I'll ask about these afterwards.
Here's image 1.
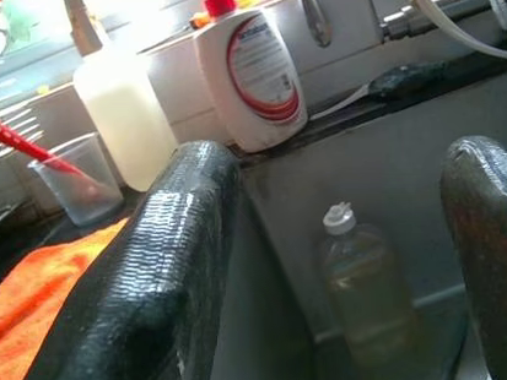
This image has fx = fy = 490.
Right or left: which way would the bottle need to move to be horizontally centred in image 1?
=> Left
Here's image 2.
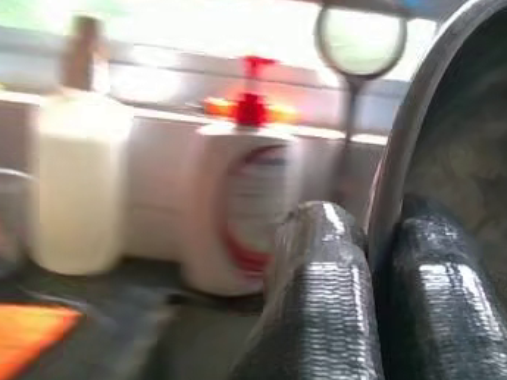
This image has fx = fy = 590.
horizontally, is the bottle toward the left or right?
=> Left
